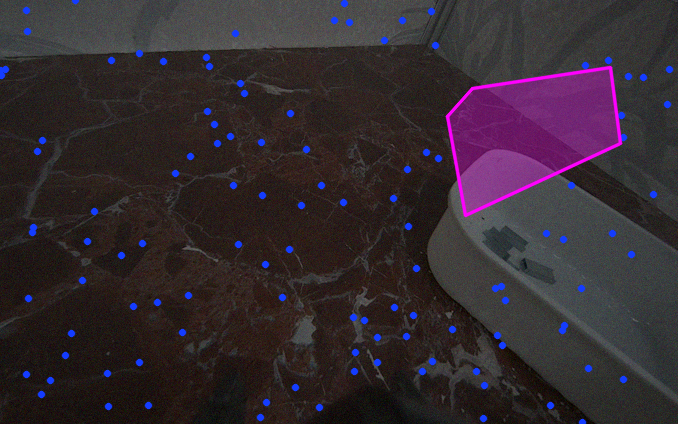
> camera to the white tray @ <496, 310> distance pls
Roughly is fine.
0.23 meters
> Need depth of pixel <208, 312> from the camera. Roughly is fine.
0.19 meters
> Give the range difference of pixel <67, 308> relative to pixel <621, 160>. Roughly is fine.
-0.39 meters
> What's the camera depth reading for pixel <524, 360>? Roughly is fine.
0.24 meters
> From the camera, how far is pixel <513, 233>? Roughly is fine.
0.33 meters
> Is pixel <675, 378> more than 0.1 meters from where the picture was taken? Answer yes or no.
Yes
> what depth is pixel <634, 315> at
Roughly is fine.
0.30 meters
